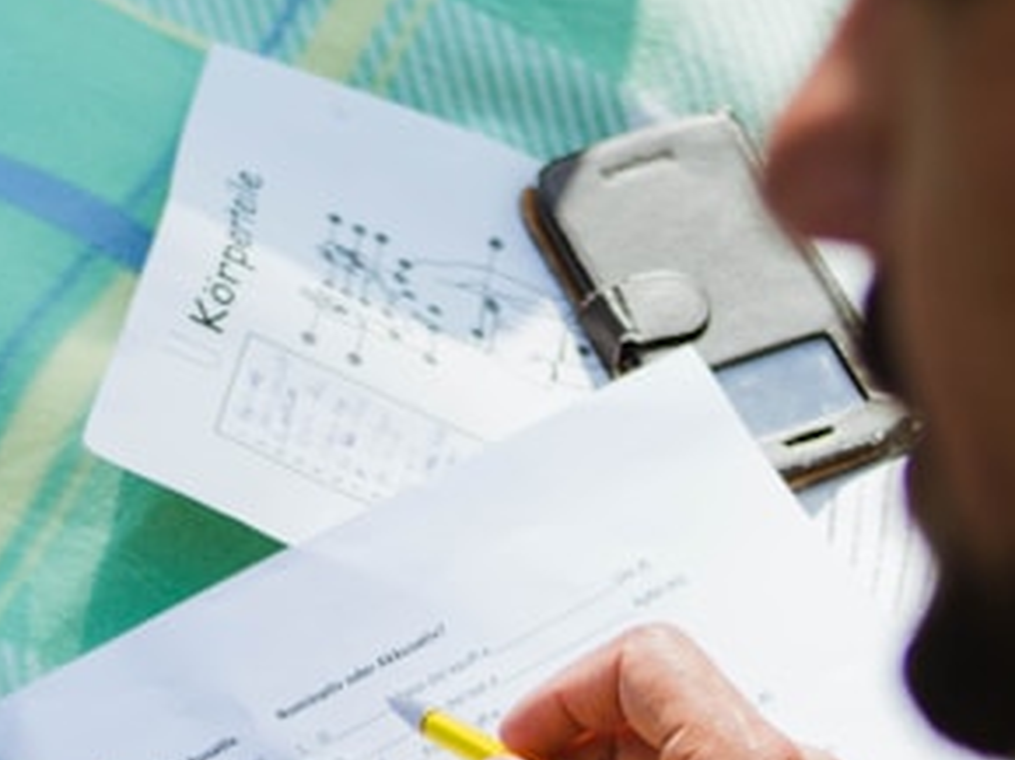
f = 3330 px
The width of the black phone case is 7.2 cm.
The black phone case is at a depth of 105.5 cm.
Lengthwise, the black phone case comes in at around 14.2 cm.
